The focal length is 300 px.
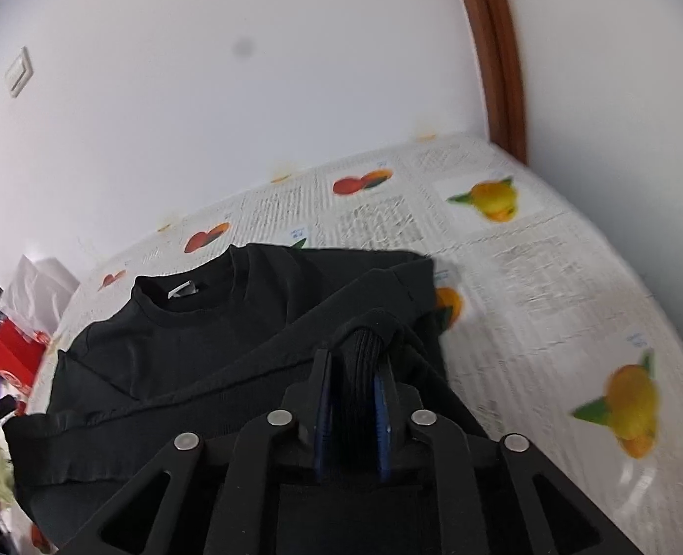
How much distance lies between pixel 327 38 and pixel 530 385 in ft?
1.478

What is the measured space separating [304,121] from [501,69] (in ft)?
0.998

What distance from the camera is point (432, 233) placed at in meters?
0.289

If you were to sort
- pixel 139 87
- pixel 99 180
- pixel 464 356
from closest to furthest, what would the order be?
pixel 464 356 → pixel 139 87 → pixel 99 180

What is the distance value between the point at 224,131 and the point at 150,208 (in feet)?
0.666

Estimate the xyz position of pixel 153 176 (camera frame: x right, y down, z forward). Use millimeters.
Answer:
(-319, -172, 426)

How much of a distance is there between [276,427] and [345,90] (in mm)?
436

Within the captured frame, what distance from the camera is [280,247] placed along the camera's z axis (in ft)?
1.002

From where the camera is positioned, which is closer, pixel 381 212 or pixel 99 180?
pixel 381 212

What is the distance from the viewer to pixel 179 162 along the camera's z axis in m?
0.421

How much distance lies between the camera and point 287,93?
0.376 metres

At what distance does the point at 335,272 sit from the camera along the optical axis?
276 millimetres

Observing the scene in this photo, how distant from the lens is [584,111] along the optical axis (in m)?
0.227

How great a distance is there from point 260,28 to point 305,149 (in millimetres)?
205

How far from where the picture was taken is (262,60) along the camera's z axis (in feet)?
1.101

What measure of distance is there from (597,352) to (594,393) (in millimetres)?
33

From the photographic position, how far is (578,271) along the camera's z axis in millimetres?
203

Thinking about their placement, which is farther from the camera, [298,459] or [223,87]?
[223,87]

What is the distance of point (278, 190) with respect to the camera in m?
0.456

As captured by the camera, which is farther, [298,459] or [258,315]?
[258,315]

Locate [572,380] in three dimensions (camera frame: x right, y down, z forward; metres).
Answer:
(0.152, 0.068, 0.151)

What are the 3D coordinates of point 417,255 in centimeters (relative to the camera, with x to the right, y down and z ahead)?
(6.8, -2.0, 26.8)

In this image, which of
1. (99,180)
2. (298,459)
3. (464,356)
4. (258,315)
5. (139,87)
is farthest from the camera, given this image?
(99,180)
